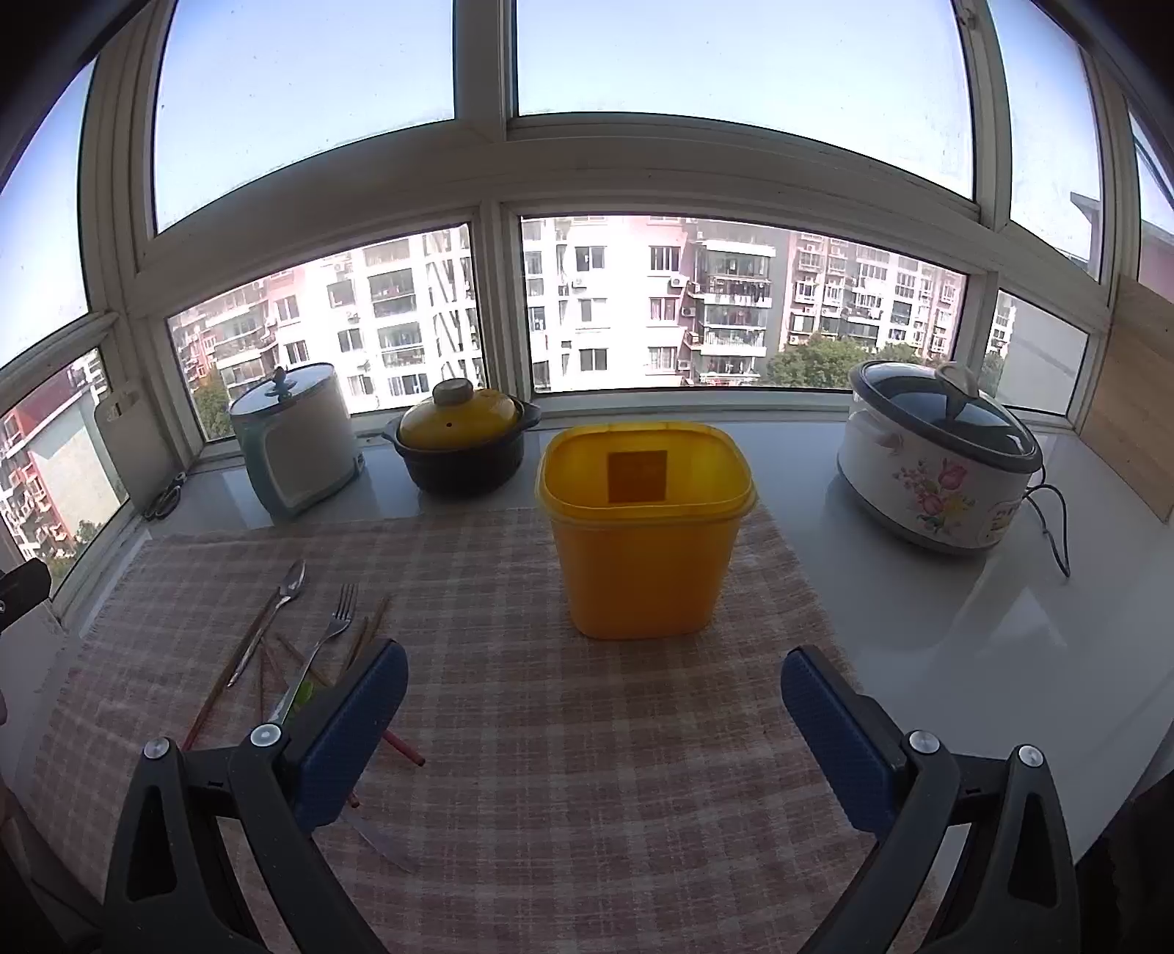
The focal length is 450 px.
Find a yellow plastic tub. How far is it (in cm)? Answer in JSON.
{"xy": [682, 481], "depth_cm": 37.1}
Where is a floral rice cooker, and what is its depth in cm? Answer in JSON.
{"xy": [939, 461], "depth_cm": 34.5}
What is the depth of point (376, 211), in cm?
44.3
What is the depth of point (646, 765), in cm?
26.9
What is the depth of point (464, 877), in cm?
20.4
